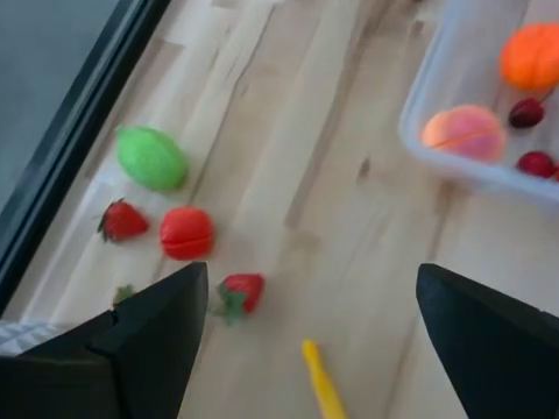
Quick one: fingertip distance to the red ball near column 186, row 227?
About 20.6cm.
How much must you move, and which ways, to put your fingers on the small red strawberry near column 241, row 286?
It needs 3.9cm to the left, 9.3cm down and 15.0cm forward.
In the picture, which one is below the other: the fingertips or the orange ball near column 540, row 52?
The fingertips appear below the orange ball near column 540, row 52 in the picture.
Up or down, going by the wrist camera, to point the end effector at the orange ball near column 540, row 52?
Head up to aim at the orange ball near column 540, row 52.
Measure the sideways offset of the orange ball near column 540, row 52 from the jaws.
For the orange ball near column 540, row 52: 17.7cm to the right.
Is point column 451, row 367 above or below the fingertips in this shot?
In the shot, point column 451, row 367 is below the fingertips.
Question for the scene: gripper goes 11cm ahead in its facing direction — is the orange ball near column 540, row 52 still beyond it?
Yes.
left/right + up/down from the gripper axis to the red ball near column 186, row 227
Aligning the claw with the red ball near column 186, row 227 in the gripper's own frame takes 8.4cm to the left and 5.7cm down.
